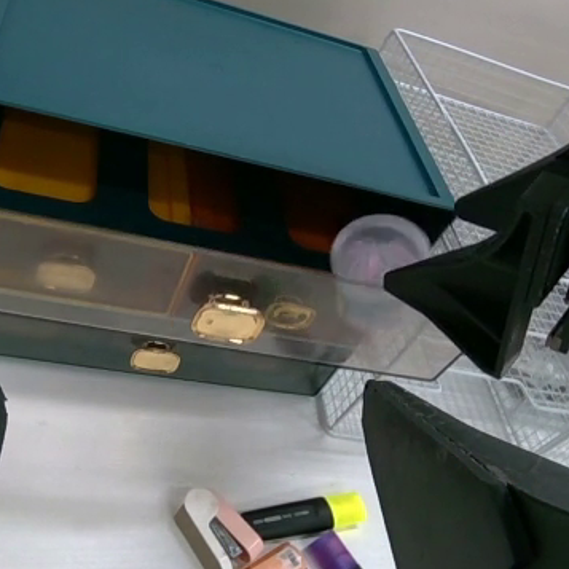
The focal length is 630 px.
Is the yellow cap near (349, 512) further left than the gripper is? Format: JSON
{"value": false}
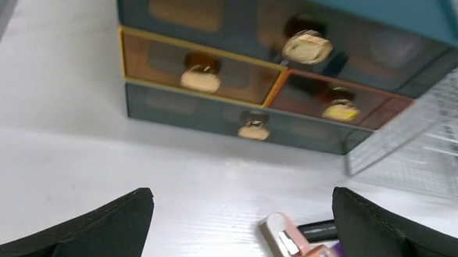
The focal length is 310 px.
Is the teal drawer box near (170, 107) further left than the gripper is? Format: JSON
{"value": true}
